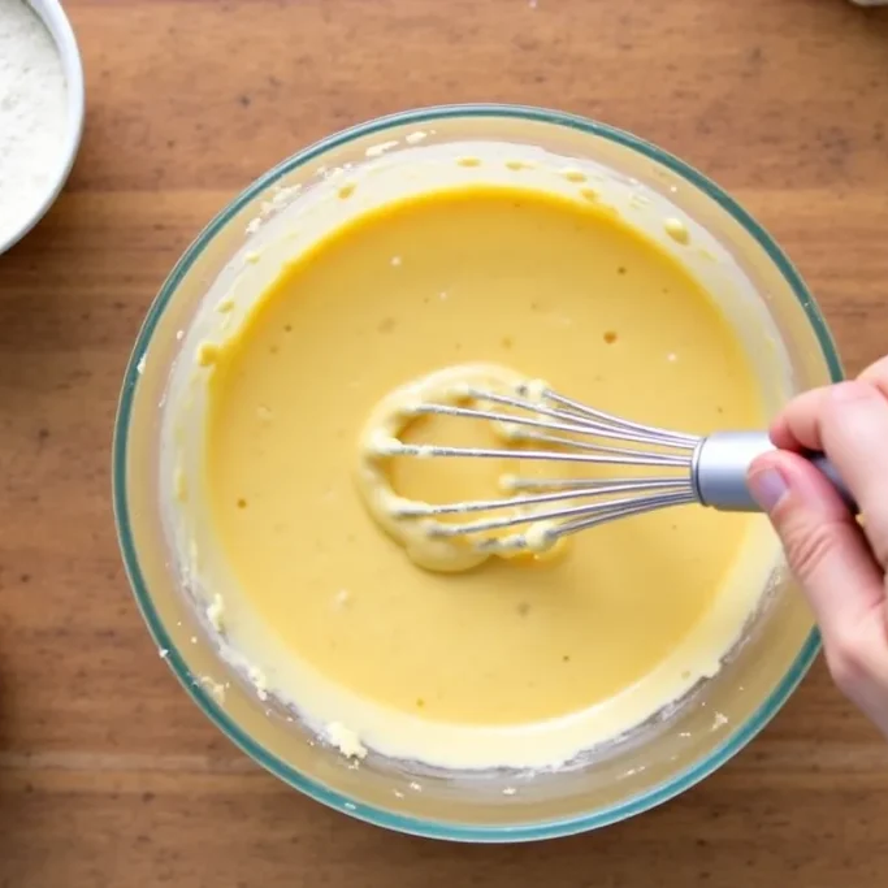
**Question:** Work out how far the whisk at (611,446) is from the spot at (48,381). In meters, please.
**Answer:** 0.18

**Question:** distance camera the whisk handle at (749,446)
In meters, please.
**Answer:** 0.47

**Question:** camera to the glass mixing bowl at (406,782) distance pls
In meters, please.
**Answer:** 0.56

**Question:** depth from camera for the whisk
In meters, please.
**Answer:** 0.55

